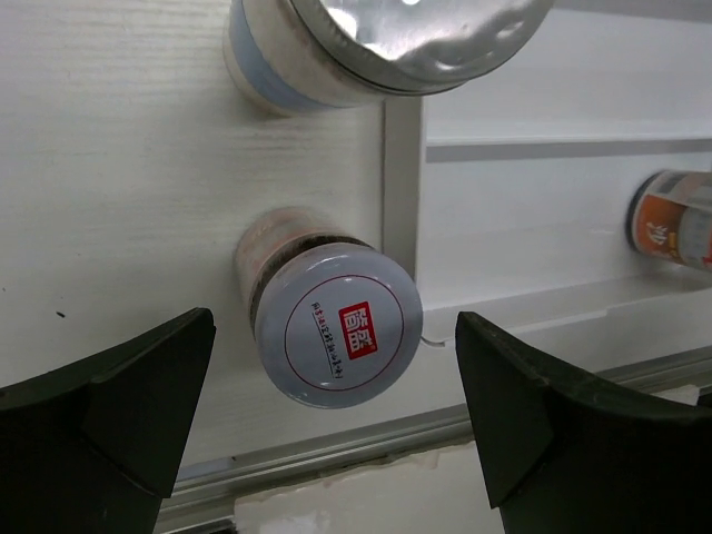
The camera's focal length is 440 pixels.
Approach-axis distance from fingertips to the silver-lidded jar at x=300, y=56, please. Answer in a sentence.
The approach-axis offset between the TCP and the silver-lidded jar at x=300, y=56 is 1.7 cm.
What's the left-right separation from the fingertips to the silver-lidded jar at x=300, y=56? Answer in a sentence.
For the fingers to line up with the silver-lidded jar at x=300, y=56, the hand should shift 0.5 cm to the left.
